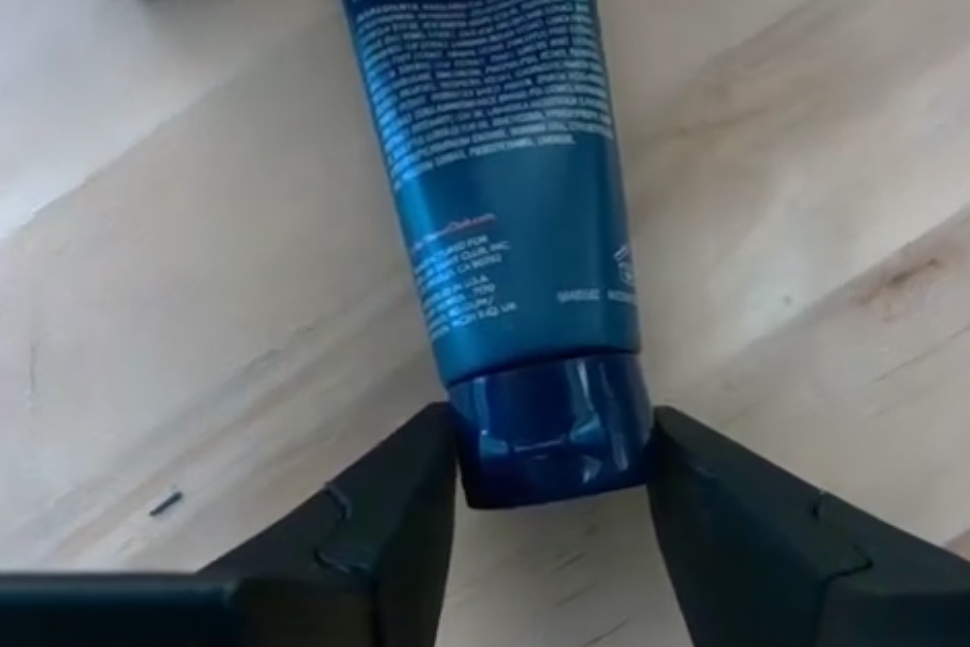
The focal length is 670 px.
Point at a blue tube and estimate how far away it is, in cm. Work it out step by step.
Position in the image: (474, 29)
Endpoints: (402, 232), (623, 195)
Size in pixels = sqrt((623 - 402)**2 + (232 - 195)**2) = 224 px
Actual size ~ 3.4 cm
Distance from the camera = focal length * actual size / size in pixels = 670 * 3.4 / 224 = 10.2 cm
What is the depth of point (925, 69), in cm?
11.3
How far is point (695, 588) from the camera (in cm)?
8.2
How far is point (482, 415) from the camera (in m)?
0.10
